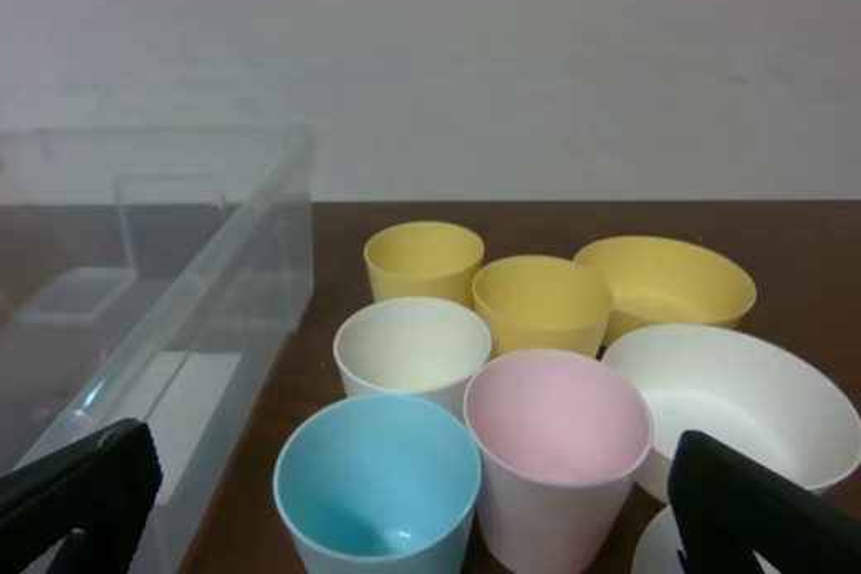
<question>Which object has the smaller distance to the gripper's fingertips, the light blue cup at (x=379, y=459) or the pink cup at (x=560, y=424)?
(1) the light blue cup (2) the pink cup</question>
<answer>1</answer>
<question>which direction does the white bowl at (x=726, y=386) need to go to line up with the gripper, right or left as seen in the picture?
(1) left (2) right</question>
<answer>1</answer>
